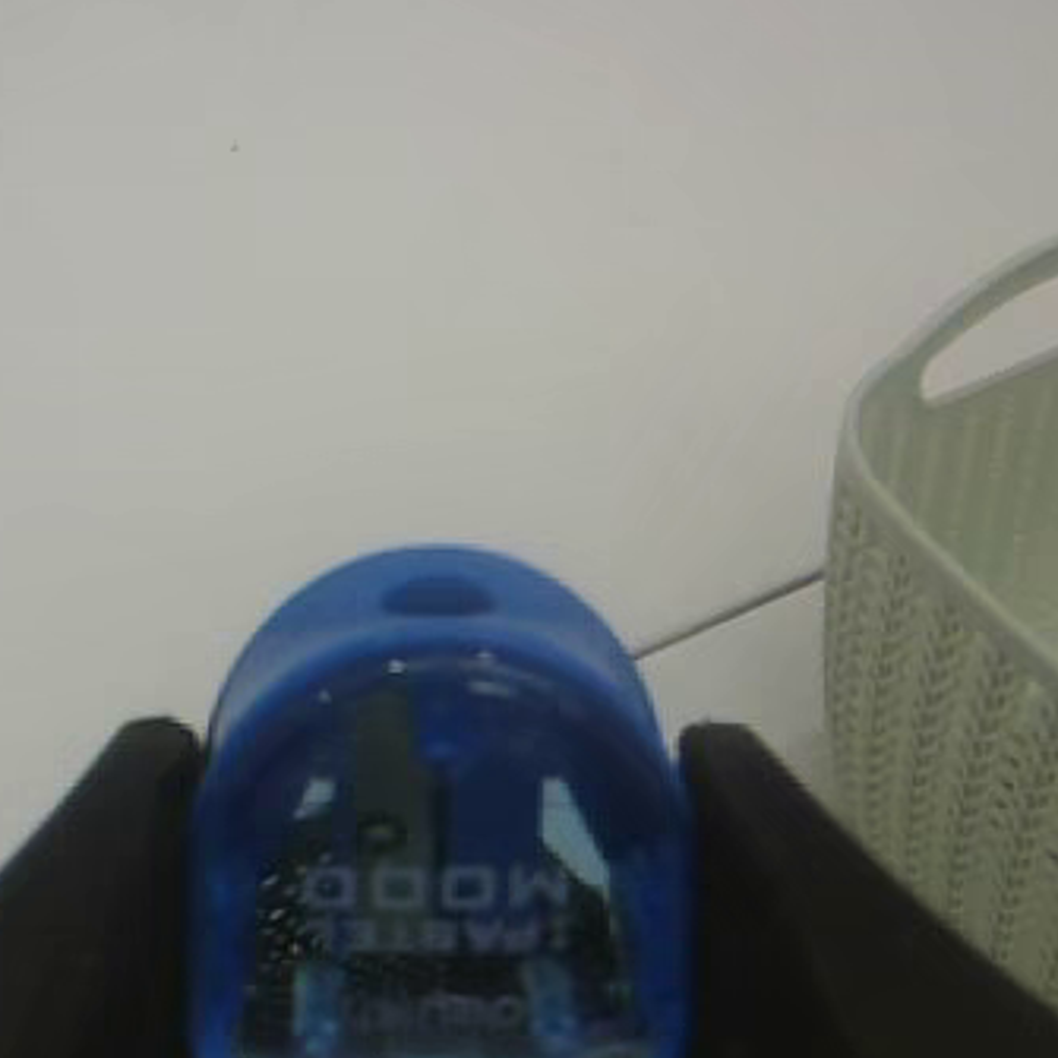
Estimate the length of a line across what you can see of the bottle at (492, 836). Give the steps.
Physical size ≈ 3.4 cm
Edges: (194, 836), (686, 836)
Size in pixels = 686 - 194 = 492 px
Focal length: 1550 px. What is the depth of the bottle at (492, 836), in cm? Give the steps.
Distance from the camera = focal length * physical size / size in pixels = 1550 * 3.4 / 492 = 10.7 cm
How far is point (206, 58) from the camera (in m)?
0.574
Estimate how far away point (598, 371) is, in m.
0.427
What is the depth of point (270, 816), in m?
0.106
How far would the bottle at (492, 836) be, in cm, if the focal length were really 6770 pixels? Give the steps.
Distance from the camera = focal length * physical size / size in pixels = 6770 * 3.4 / 492 = 46.8 cm
